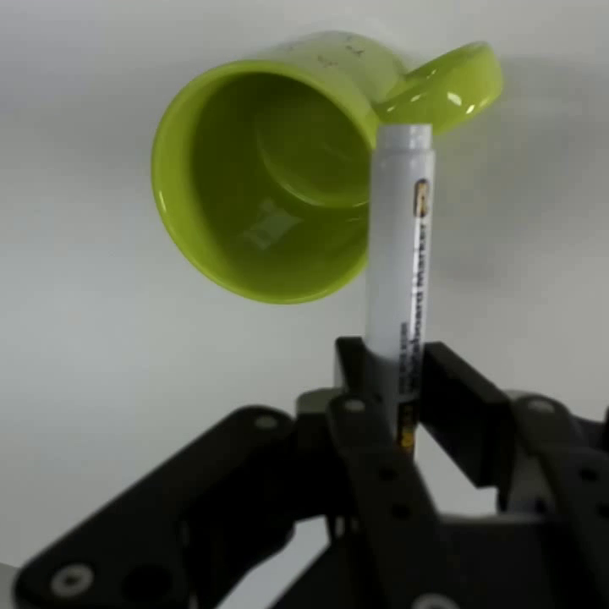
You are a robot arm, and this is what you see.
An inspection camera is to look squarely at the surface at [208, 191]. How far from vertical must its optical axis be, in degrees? 89 deg.
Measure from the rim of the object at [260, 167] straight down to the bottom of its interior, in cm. 9.0 cm.
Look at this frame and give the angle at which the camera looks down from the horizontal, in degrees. 55 deg.
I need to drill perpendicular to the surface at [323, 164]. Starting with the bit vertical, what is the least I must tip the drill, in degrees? 3 deg.
